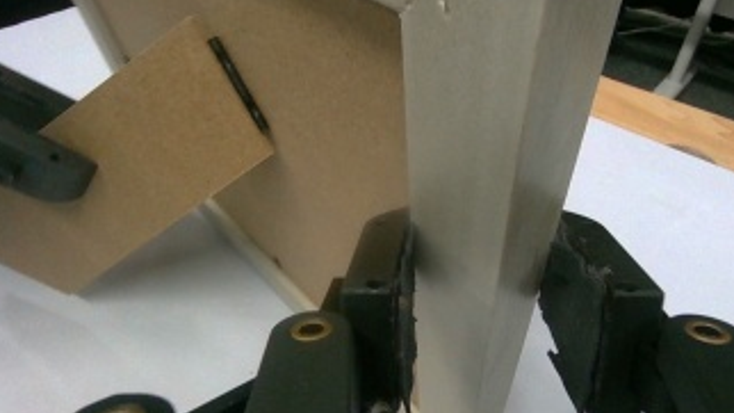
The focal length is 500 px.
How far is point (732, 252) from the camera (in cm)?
28.1
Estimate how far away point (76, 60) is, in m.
0.403
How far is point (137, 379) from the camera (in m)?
0.217
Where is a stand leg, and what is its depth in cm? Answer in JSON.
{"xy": [117, 163], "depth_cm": 19.0}
